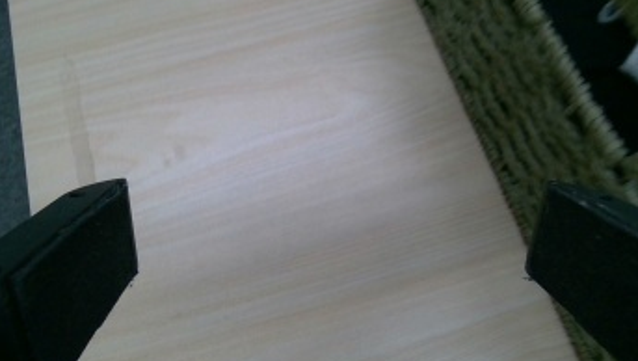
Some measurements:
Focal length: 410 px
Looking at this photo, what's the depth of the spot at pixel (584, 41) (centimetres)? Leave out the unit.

21.1

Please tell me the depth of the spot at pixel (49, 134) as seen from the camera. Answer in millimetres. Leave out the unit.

222

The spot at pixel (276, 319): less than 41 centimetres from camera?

Yes

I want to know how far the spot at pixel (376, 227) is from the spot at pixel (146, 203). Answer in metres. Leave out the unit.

0.122

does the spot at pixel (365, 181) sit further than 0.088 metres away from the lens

Yes

